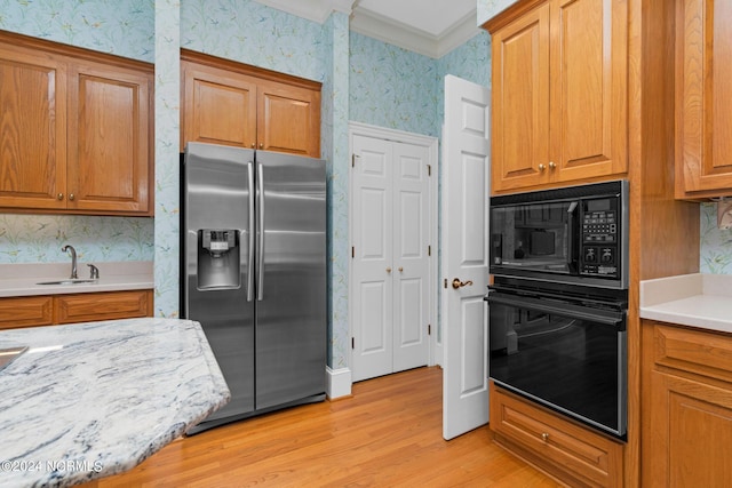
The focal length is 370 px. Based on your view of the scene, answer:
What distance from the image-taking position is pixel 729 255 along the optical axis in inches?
69.6

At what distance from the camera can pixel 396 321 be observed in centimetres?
329

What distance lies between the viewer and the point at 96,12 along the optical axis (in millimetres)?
2430

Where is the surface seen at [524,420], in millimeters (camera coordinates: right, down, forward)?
(840, 934, 1938)

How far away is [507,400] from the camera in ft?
6.70

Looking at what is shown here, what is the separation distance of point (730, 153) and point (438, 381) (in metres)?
2.38

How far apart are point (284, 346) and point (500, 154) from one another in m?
1.86

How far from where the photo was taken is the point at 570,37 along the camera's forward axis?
1736mm

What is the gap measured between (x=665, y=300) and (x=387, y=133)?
2305 mm

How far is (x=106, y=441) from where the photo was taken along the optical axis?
515 mm

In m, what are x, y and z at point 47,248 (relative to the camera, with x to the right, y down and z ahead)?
(-2.21, 0.03, 2.53)

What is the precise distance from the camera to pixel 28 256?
248 cm

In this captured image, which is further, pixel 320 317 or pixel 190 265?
pixel 320 317

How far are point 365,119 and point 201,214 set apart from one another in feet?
5.35

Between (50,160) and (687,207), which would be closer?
(687,207)

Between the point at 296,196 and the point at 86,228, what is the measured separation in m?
1.55

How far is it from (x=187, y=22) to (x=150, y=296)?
1.86m

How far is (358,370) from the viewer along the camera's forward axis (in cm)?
310

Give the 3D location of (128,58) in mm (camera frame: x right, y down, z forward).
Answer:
(-1615, -1261, 2486)

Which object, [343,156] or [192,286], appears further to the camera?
[343,156]

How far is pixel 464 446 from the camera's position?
2.11 meters
